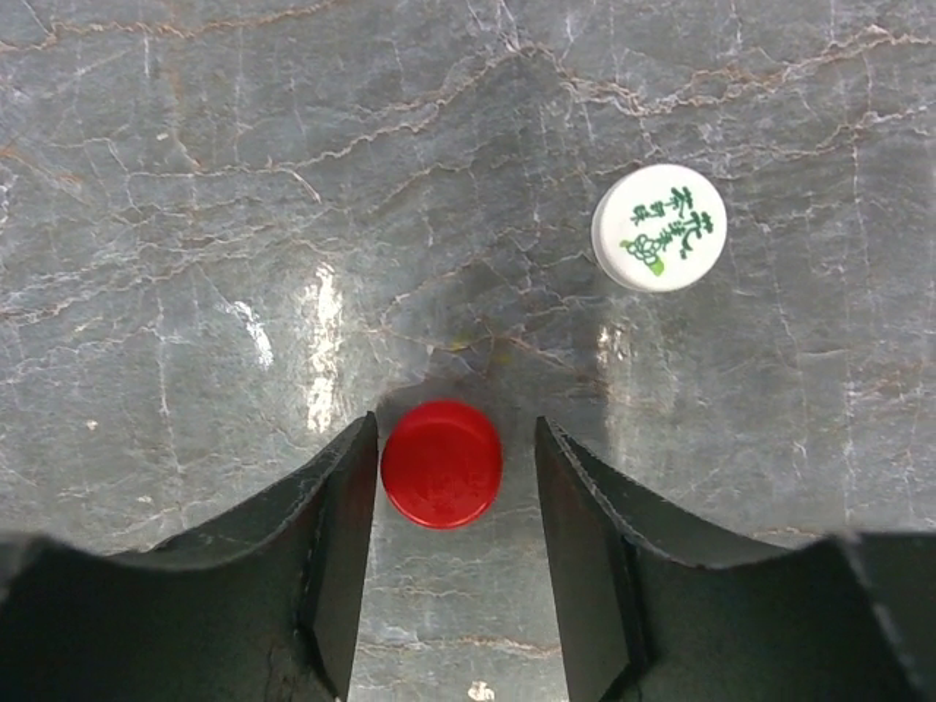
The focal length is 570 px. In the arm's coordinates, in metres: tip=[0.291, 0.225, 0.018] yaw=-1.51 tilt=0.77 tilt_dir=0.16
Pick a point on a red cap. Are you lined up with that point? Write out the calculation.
Red cap: at (440, 464)
Spot straight below the gripper: (457, 432)
Gap right in the picture ≈ -0.003 m
Gap up in the picture ≈ -0.006 m
Picture right, in the arm's axes = (cos(yaw), sin(yaw)) = (cos(-1.51), sin(-1.51)) = (0.061, -0.998)
Picture up, in the arm's axes = (-sin(yaw), cos(yaw)) = (0.998, 0.061)
Move = gap right · picture right + gap up · picture up = -0.003 · (0.061, -0.998) + (-0.006) · (0.998, 0.061) = (-0.006, 0.003) m
New position = tip + move = (0.291, 0.225) + (-0.006, 0.003) = (0.285, 0.228) m
Distance to move = √((-0.006)² + 0.003²) = 0.007 m
Lined up (within 0.02 m)? 0.007 < 0.02, so yes
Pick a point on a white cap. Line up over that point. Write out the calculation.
White cap: at (661, 218)
Spot straight below the gripper: (457, 432)
Gap right in the picture ≈ 0.048 m
Gap up in the picture ≈ 0.053 m
Picture right, in the arm's axes = (cos(yaw), sin(yaw)) = (cos(-1.51), sin(-1.51)) = (0.061, -0.998)
Picture up, in the arm's axes = (-sin(yaw), cos(yaw)) = (0.998, 0.061)
Move = gap right · picture right + gap up · picture up = 0.048 · (0.061, -0.998) + 0.053 · (0.998, 0.061) = (0.056, -0.045) m
New position = tip + move = (0.291, 0.225) + (0.056, -0.045) = (0.347, 0.180) m
Distance to move = √(0.056² + (-0.045)²) = 0.072 m
Already lined up (within 0.02 m)? 0.072 ≥ 0.02, so no
